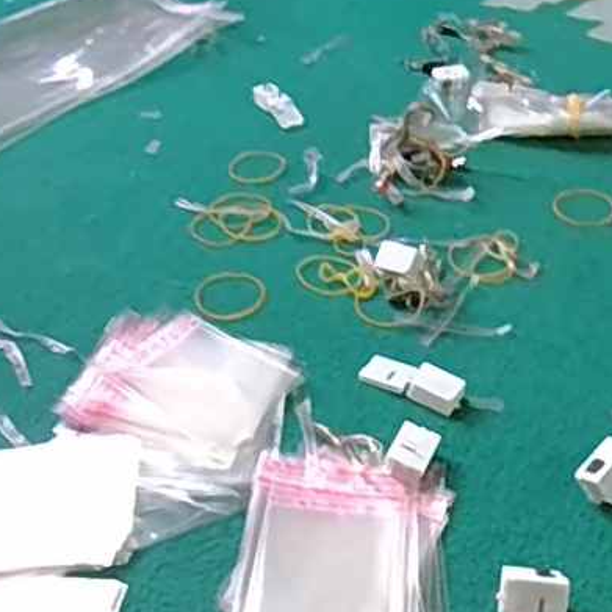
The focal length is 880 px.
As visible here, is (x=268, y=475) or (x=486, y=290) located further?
(x=486, y=290)

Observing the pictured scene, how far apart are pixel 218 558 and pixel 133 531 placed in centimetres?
4.3

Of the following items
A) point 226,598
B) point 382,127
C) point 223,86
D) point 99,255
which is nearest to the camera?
point 226,598

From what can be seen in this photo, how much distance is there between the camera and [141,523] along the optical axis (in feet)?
1.33

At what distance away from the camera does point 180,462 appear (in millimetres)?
429

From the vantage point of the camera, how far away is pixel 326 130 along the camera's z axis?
0.69 meters

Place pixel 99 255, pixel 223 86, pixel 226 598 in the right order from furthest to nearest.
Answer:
pixel 223 86
pixel 99 255
pixel 226 598

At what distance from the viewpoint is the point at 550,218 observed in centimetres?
58.5

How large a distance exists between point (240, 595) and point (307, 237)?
0.27 m

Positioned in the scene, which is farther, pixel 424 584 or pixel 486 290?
pixel 486 290

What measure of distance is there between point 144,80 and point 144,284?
0.947 feet

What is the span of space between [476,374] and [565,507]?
0.10 meters

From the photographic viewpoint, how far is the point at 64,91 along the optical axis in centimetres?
76.9

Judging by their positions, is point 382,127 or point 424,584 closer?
point 424,584

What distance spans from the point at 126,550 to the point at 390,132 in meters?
0.37

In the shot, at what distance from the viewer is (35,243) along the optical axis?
58.0 cm

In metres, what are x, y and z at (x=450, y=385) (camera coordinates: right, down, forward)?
(0.074, 0.042, 0.452)

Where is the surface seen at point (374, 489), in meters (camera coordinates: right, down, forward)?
(0.032, 0.087, 0.411)

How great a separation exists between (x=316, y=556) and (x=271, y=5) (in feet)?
2.09

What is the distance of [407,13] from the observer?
847 millimetres

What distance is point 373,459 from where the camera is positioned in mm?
419

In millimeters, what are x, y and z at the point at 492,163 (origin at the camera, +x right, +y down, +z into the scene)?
(132, -100, 636)

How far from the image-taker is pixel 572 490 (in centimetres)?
41.1
